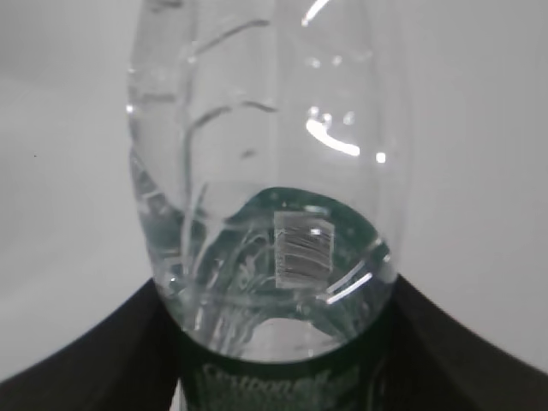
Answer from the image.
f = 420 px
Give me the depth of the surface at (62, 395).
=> I'd say 6.3 cm.
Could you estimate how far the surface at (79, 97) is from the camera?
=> I'd estimate 28.1 cm.
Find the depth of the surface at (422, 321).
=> Around 8.4 cm.
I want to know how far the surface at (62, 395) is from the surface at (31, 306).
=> Approximately 23.7 cm.
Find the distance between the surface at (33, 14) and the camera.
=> Somewhere near 23.5 cm.
